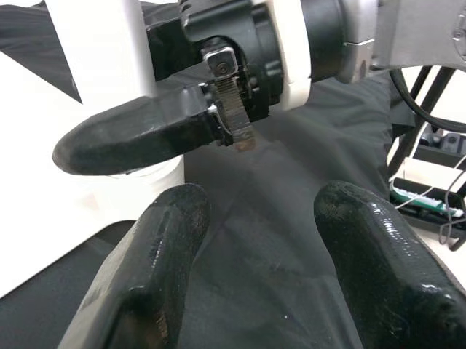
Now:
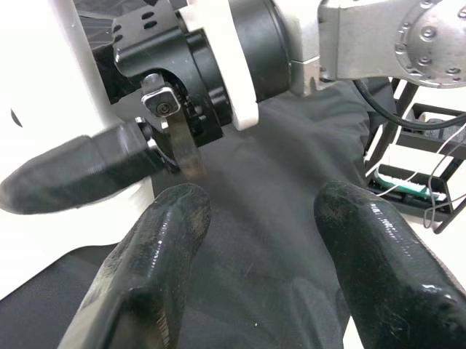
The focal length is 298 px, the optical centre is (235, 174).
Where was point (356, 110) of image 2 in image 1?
[379, 119]
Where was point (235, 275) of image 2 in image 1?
[265, 269]
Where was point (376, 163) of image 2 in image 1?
[392, 175]
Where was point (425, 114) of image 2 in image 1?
[442, 130]
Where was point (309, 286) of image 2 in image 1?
[336, 283]
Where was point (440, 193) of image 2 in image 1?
[457, 209]
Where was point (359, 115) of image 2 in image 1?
[382, 124]
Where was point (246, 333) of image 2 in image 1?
[276, 324]
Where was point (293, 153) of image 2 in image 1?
[319, 157]
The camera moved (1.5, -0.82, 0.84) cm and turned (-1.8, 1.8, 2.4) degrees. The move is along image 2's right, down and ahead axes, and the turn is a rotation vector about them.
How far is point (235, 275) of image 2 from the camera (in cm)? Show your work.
Match in image 1: (265, 269)
Lens distortion: small
Corrected for the turn = (265, 269) rotated by (1.8, -1.8, -2.4) degrees = (259, 257)
Disparity in x = 259 - 235 = 24 px
Pixels from centre = 259 - 235 = 24 px
Depth = (focal length × move right - pixels from centre × move ahead) / disparity = (298 × 1.5 - 24 × 0.84) / 24 = (447 - 20.16) / 24 = 426.84 / 24 = 17.8 cm
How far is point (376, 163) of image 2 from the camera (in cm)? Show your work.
Match in image 1: (392, 175)
Lens distortion: small
Corrected for the turn = (392, 175) rotated by (1.8, -1.8, -2.4) degrees = (380, 159)
Disparity in x = 380 - 376 = 4 px, too small to triangulate
Depth by eye ≈ 83.4 cm
